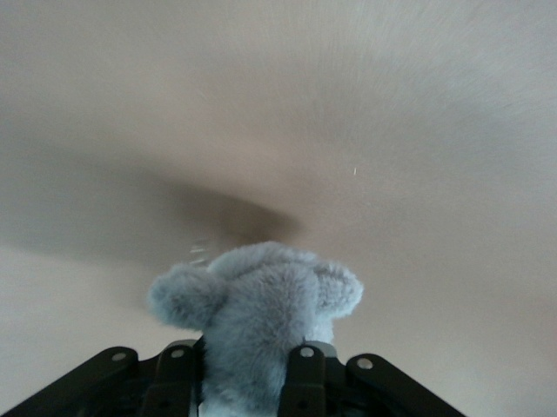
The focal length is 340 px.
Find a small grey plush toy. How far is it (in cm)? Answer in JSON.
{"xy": [267, 297], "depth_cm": 12.8}
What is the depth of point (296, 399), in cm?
8.8
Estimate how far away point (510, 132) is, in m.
0.170
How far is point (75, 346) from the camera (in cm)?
21.7
